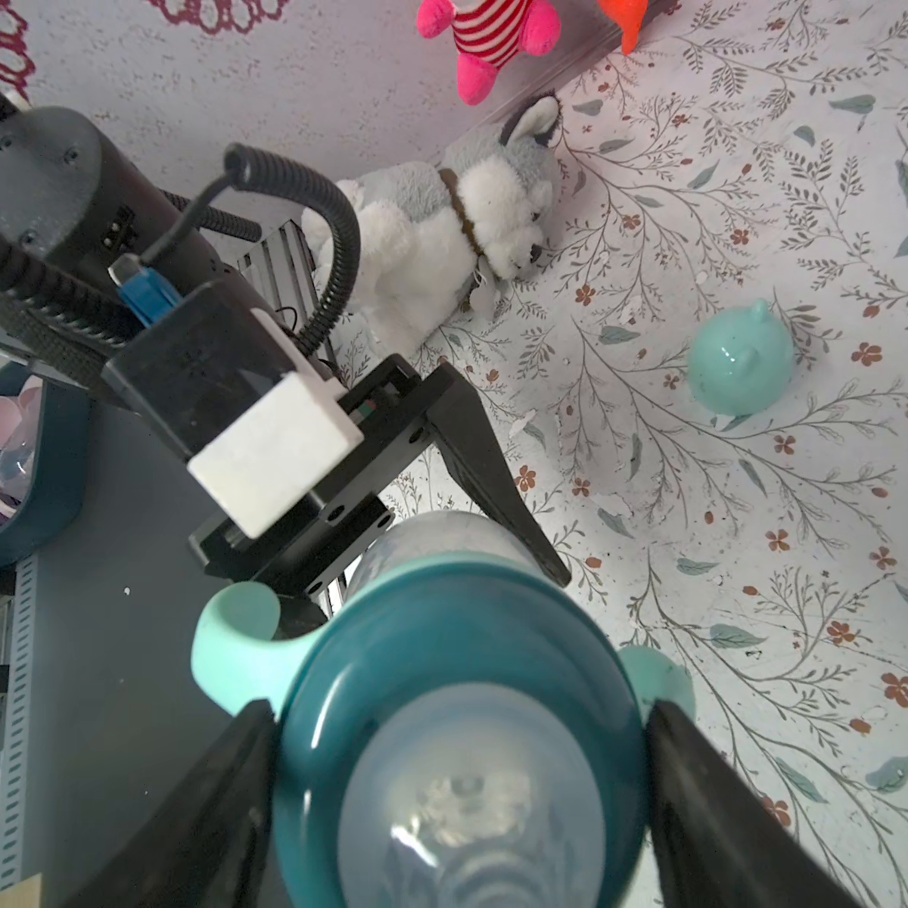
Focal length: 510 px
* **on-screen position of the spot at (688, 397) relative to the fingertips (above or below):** above
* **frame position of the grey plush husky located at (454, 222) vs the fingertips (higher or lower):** higher
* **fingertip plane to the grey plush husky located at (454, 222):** 0.40 m
